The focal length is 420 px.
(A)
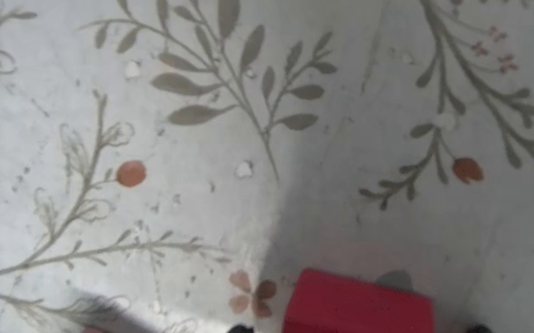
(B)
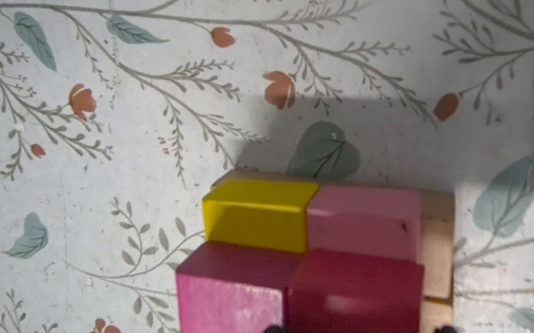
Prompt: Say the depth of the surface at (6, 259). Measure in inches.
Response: I'd estimate 8.4 inches.

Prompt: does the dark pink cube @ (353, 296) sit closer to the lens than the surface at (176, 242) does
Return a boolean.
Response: true

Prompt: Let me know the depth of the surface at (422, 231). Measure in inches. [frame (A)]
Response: Approximately 3.5 inches.

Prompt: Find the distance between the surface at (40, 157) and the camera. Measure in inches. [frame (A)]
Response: Its depth is about 4.5 inches.

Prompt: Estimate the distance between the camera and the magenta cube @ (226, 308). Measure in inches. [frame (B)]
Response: Roughly 4.3 inches from the viewpoint.

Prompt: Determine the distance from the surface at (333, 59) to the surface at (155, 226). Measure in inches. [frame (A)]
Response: Estimated: 2.3 inches.

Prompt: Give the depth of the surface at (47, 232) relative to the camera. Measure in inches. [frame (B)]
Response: About 7.8 inches from the camera.

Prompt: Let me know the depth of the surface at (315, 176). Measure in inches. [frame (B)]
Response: It's 5.5 inches away.

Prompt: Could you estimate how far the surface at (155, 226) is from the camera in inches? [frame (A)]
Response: Depth: 4.3 inches.

